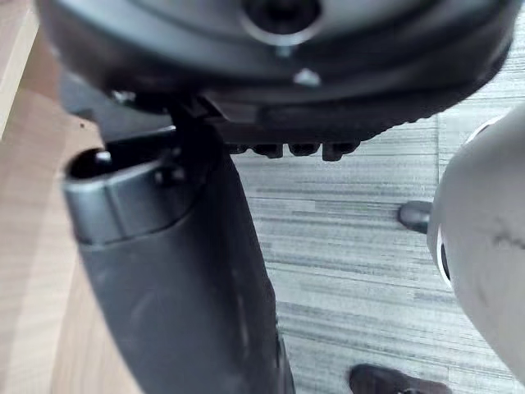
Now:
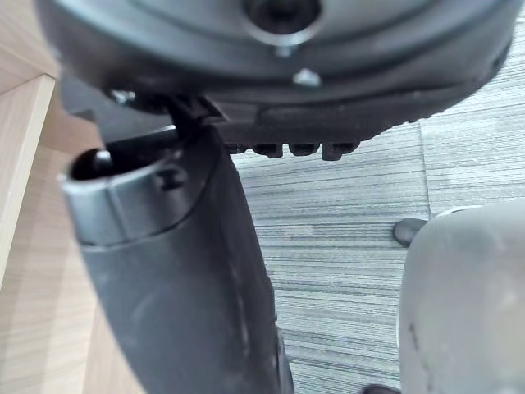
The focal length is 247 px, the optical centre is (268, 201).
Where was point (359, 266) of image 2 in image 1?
[361, 244]
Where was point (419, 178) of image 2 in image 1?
[431, 161]
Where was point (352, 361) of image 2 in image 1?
[345, 336]
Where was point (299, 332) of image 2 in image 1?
[293, 305]
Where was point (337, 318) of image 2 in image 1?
[334, 294]
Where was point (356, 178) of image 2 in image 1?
[366, 156]
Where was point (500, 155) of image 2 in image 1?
hidden
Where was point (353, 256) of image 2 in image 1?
[355, 234]
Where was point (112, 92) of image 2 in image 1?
on the gripper
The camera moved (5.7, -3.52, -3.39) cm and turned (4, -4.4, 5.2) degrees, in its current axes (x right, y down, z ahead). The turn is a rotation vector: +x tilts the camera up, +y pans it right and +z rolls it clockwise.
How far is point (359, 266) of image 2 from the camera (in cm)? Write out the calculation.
Match in image 1: (361, 244)
Lens distortion: small
With the camera's turn undone = (361, 244) rotated by (-4, 4.4, -5.2) degrees = (389, 254)
Disparity in x = 389 - 359 = 30 px
Pixels from centre = 389 - 268 = 121 px
Depth = (focal length × move right - pixels from centre × move ahead) / disparity = (247 × 5.7 - 121 × (-3.39)) / 30 = (1407.9 - (-410.19)) / 30 = 1818.09 / 30 = 60.6 cm
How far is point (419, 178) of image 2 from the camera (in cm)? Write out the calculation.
Match in image 1: (431, 161)
Lens distortion: small
With the camera's turn undone = (431, 161) rotated by (-4, 4.4, -5.2) degrees = (454, 161)
Disparity in x = 454 - 419 = 35 px
Pixels from centre = 454 - 268 = 186 px
Depth = (focal length × move right - pixels from centre × move ahead) / disparity = (247 × 5.7 - 186 × (-3.39)) / 35 = (1407.9 - (-630.54)) / 35 = 2038.44 / 35 = 58.2 cm
